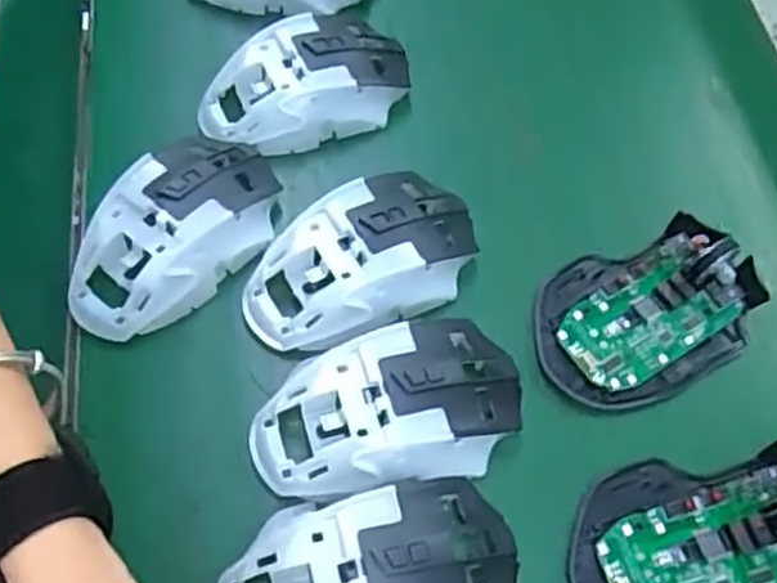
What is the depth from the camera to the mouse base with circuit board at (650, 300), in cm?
38.5
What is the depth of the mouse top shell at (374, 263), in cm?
38.5
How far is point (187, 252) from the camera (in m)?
0.372
